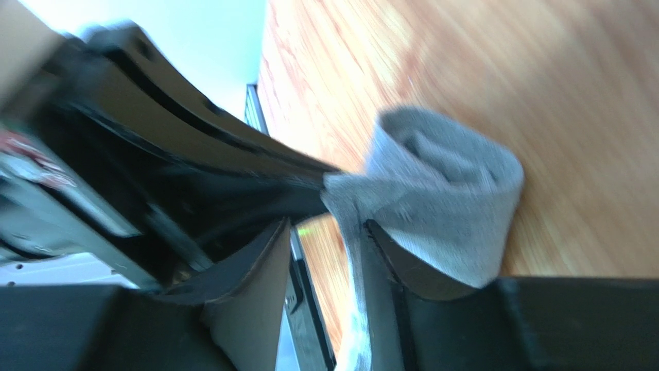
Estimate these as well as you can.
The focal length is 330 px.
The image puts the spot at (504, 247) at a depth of 13.9 cm.
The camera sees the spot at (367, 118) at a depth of 23.4 cm.
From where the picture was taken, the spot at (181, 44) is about 52.9 cm away.
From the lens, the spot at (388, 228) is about 13.7 cm away.
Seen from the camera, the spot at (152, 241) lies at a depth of 13.7 cm.
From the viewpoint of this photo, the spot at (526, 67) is 12.2 cm away.
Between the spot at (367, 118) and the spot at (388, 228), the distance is 11.7 cm.
